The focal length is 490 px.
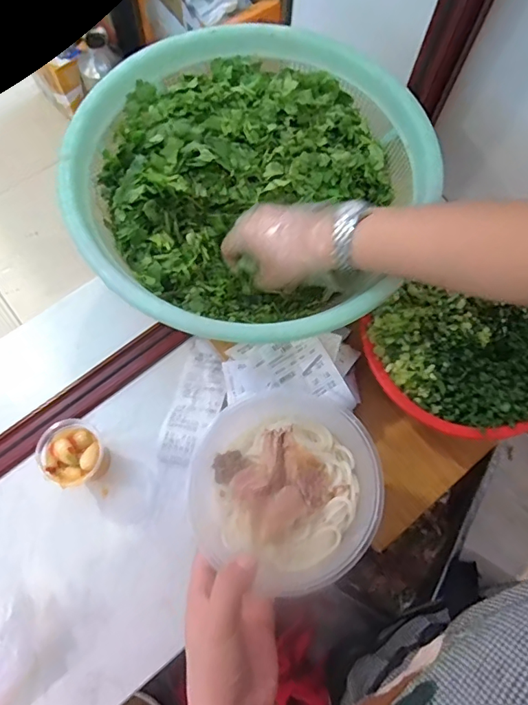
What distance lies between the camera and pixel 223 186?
1.683 ft

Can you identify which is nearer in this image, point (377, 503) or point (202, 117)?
point (377, 503)

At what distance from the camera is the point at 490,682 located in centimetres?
23.7

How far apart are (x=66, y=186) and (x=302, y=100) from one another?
261 mm

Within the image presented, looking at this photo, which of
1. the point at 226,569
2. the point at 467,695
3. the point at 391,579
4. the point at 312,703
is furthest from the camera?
the point at 391,579

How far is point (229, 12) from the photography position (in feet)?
3.746

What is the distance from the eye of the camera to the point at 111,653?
1.533ft

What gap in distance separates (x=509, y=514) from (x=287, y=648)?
0.330 meters

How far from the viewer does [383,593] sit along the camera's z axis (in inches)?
22.79

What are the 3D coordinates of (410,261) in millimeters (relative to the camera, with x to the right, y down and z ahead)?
(114, -71, 378)

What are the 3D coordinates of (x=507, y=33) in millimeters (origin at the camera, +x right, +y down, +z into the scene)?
(228, -298, 454)

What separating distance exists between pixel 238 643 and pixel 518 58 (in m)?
0.557

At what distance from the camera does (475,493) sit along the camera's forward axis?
60.0 centimetres

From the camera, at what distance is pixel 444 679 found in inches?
10.12

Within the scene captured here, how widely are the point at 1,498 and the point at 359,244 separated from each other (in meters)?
0.437

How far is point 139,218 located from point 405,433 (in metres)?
0.348

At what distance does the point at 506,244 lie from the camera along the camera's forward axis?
0.333m

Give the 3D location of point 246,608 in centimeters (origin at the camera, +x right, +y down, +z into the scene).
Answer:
(-1.4, 20.1, 38.2)

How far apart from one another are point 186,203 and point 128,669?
0.462 meters

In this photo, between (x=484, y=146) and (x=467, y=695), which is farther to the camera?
(x=484, y=146)

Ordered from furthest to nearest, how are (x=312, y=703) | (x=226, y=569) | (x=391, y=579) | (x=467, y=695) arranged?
(x=391, y=579)
(x=312, y=703)
(x=226, y=569)
(x=467, y=695)

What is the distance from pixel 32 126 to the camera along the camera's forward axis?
1.662 m
